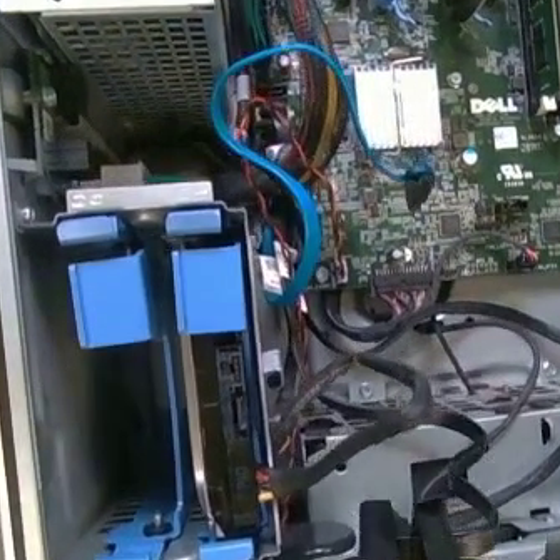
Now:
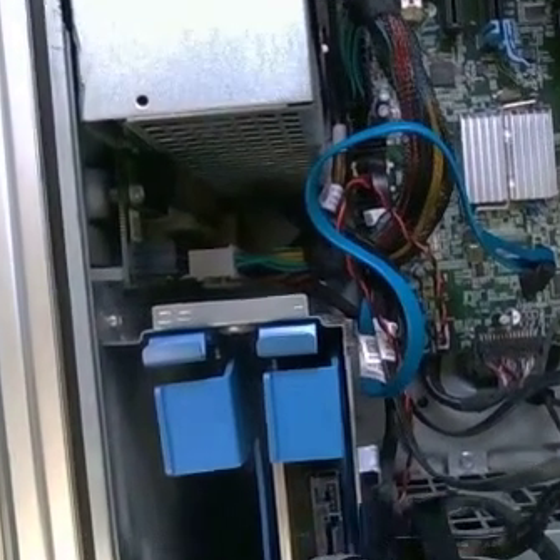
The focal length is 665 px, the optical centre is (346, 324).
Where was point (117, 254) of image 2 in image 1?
[31, 150]
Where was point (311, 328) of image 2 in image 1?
[216, 211]
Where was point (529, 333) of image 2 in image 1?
[420, 268]
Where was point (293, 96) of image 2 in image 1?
[198, 0]
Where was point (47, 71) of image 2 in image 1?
out of view
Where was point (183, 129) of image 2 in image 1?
[95, 32]
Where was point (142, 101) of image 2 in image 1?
out of view
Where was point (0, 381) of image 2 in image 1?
out of view
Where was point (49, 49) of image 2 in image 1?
out of view
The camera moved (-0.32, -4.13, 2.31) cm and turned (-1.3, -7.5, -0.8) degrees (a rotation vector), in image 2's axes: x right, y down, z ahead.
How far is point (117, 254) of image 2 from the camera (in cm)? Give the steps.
In image 1: (31, 150)
Lens distortion: small
Without the rotation = (31, 150) rotated by (1.3, 7.5, 0.8) degrees = (133, 139)
Parallax in y = 139 − 254 = -115 px
Pixels from centre = 139 − 324 = -185 px
Depth = (focal length × move down − pixels from centre × move ahead) / parallax = (665 × (-4.13) − (-185) × 2.31) / (-115) = (-2746.45 − (-427.35)) / (-115) = -2319.1 / (-115) = 20.2 cm
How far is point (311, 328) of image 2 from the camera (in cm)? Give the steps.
In image 1: (216, 211)
Lens distortion: small
Without the rotation = (216, 211) rotated by (1.3, 7.5, 0.8) degrees = (306, 196)
Parallax in y = 196 − 328 = -132 px
Pixels from centre = 196 − 324 = -128 px
Depth = (focal length × move down − pixels from centre × move ahead) / parallax = (665 × (-4.13) − (-128) × 2.31) / (-132) = (-2746.45 − (-295.68)) / (-132) = -2450.77 / (-132) = 18.6 cm
